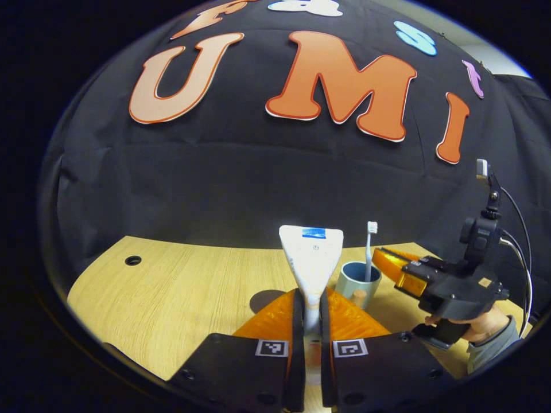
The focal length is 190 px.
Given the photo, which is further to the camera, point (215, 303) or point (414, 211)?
point (414, 211)

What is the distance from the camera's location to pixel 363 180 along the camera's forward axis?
0.453 m

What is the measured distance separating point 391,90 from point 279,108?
0.308 m

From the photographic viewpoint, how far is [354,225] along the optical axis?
1.708ft

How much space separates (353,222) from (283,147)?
32.2 cm

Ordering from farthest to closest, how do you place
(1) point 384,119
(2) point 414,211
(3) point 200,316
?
(2) point 414,211, (1) point 384,119, (3) point 200,316

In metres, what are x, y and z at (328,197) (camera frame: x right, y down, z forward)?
(0.141, -0.029, 0.474)

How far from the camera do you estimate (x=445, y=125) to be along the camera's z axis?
0.344m

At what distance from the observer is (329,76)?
31.7 centimetres

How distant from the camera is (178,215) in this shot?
477 mm

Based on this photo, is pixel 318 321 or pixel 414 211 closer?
pixel 318 321

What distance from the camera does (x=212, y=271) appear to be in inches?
16.82

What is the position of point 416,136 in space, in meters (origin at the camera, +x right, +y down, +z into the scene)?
(0.397, -0.240, 0.379)

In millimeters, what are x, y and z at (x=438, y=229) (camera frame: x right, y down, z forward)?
(691, 113, 551)

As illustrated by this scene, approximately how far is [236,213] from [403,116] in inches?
21.76

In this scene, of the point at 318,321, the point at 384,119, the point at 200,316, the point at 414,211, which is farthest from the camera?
the point at 414,211

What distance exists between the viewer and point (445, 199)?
482 mm

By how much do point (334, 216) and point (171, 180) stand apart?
0.466 meters

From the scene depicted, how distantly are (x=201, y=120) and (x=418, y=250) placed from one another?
0.871m

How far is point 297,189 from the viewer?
1.506ft

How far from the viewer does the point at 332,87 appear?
0.332 m

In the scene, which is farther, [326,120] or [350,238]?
[350,238]

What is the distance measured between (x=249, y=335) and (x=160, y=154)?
1.607 feet
